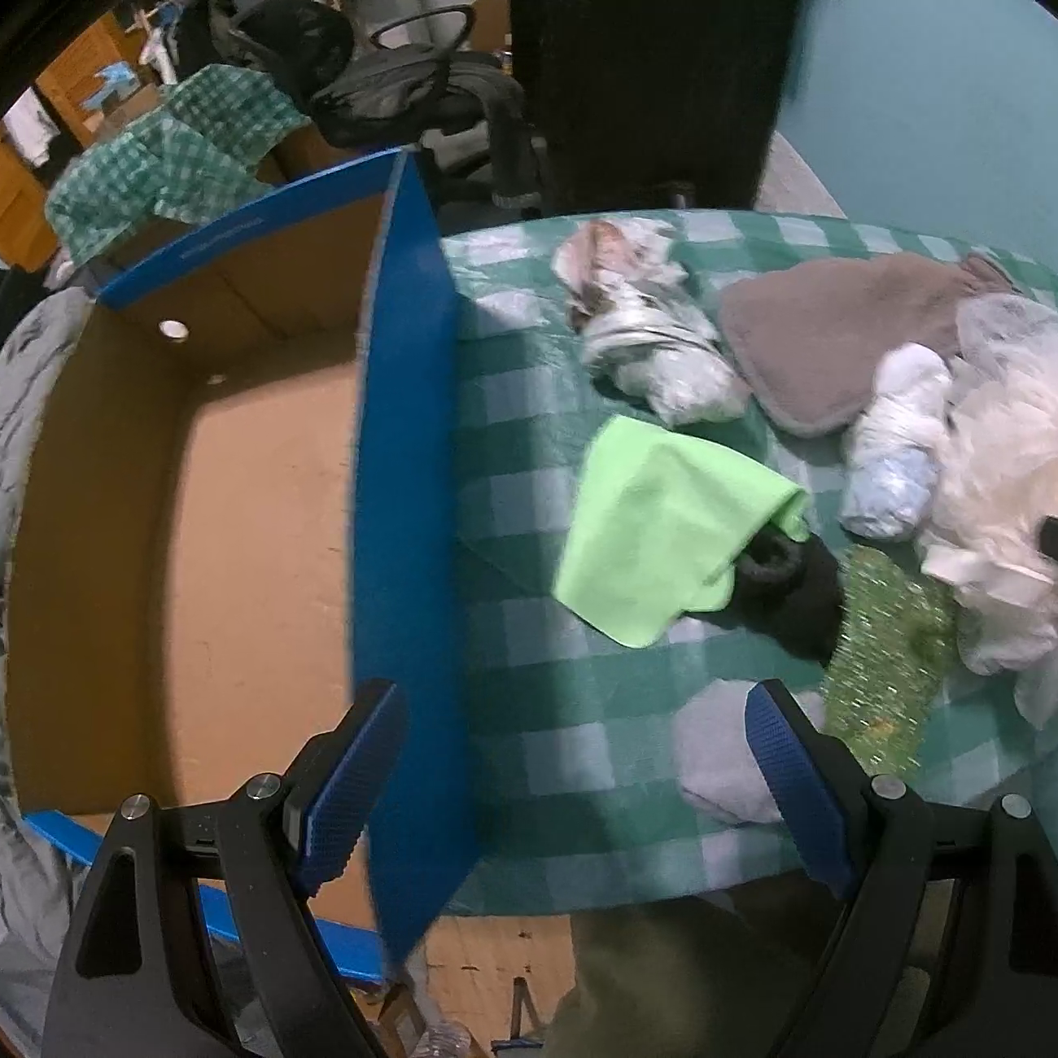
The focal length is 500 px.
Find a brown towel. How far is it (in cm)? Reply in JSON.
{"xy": [846, 326], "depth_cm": 21.4}
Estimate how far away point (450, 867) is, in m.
0.15
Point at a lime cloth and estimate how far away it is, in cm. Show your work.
Position in the image: (659, 530)
Edge pixels: (654, 643), (713, 442)
Size in pixels = √((713 − 654)² + (643 − 442)²) = 209 px
Physical size ≈ 8.7 cm
Depth = focal length × physical size / size in pixels = 500 × 8.7 / 209 = 20.8 cm
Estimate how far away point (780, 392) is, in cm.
21.7
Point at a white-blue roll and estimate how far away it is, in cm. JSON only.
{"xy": [895, 456], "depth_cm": 17.7}
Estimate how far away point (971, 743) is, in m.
0.18
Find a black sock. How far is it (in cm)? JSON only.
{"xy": [789, 595], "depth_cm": 17.6}
